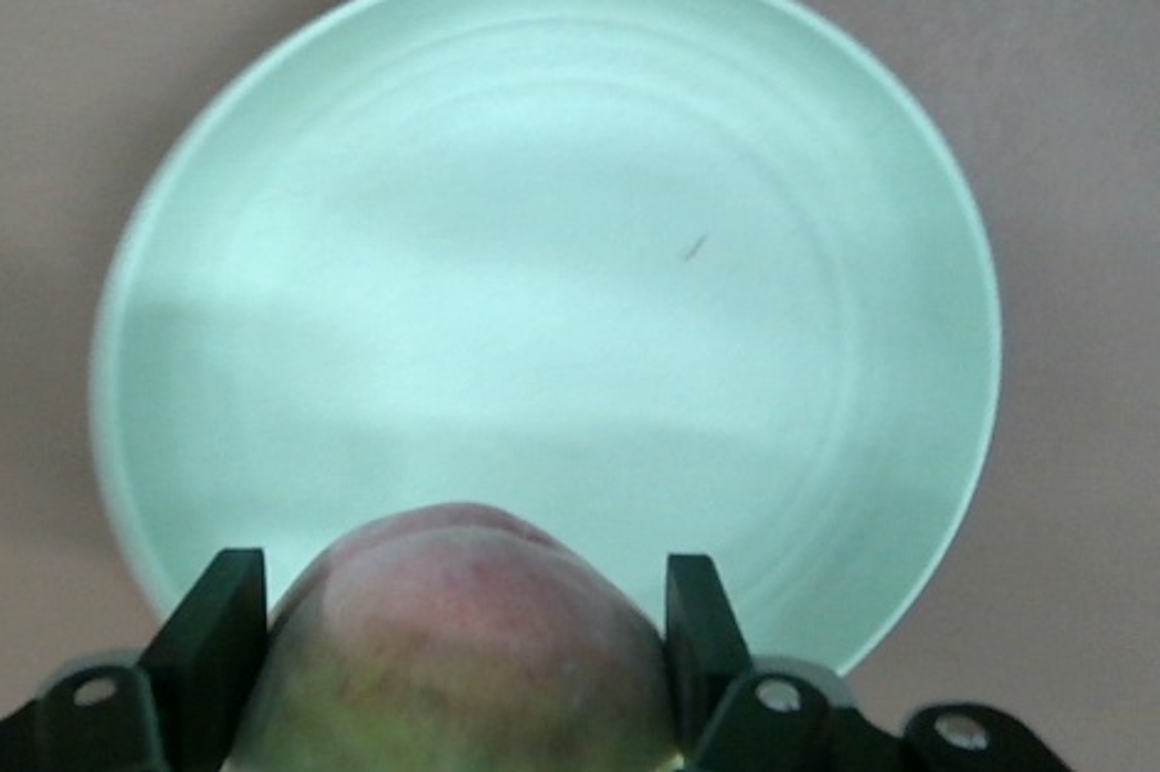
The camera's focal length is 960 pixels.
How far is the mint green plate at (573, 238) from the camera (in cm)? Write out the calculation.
Physical size ≈ 22.0 cm
Edge pixels: (118, 254), (998, 334)
Size in the image = sqrt((998 - 118)^2 + (334 - 254)^2) = 884 px
Depth = focal length * physical size / size in the image = 960 * 22.0 / 884 = 23.9 cm
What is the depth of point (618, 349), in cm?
25.8
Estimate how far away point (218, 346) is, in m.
0.240
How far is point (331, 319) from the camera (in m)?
0.245
